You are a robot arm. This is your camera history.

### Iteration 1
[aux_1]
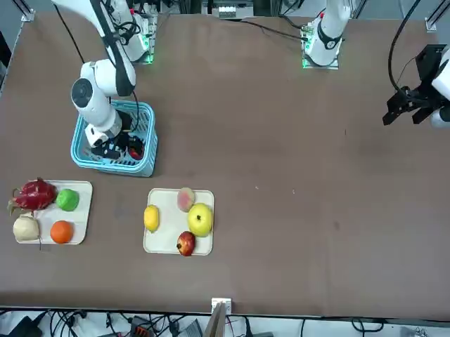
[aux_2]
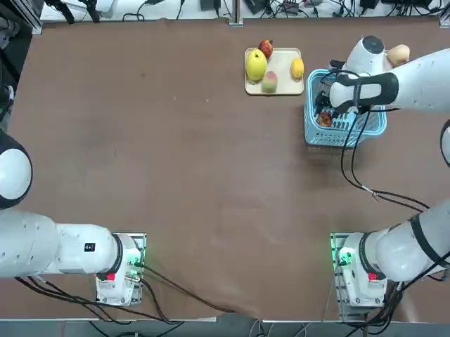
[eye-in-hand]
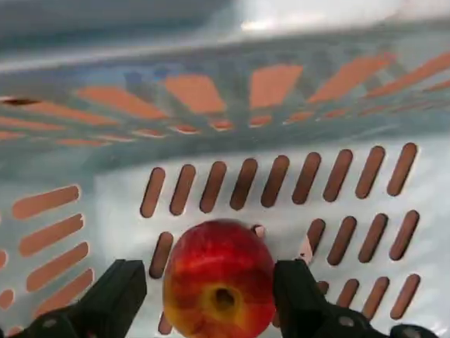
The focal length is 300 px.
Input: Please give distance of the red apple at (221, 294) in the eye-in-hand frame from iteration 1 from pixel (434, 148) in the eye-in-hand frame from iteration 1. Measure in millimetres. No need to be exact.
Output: It comes to 170 mm.

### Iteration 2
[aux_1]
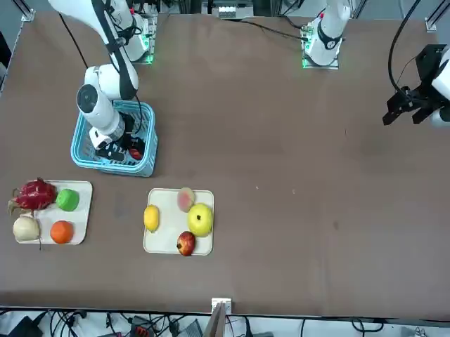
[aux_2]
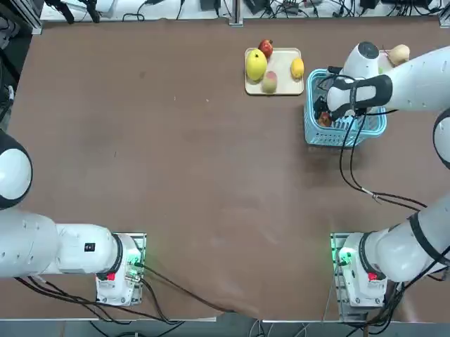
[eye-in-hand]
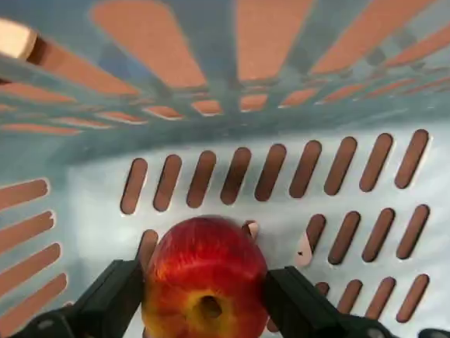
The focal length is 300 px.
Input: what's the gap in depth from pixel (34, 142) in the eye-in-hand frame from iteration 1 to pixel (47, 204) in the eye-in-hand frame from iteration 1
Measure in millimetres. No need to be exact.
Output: Roughly 36 mm.
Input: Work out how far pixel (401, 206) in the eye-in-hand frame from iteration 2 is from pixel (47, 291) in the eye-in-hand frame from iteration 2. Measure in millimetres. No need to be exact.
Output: Just about 215 mm.
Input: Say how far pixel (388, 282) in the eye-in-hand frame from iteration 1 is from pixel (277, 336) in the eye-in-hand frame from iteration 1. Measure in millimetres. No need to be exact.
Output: Looks like 91 mm.
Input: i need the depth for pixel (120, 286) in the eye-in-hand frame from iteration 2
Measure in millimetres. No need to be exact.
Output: Somewhere near 112 mm.
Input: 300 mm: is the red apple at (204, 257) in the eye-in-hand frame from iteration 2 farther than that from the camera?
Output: no
